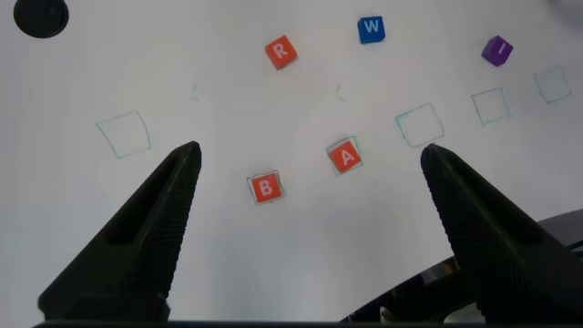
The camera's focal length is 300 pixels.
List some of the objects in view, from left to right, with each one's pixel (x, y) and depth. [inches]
- red letter block: [266, 188]; 14.1 in
- red letter block: [281, 51]; 14.3 in
- red letter block: [344, 155]; 14.6 in
- blue letter block: [370, 29]; 15.1 in
- purple letter block: [496, 51]; 16.1 in

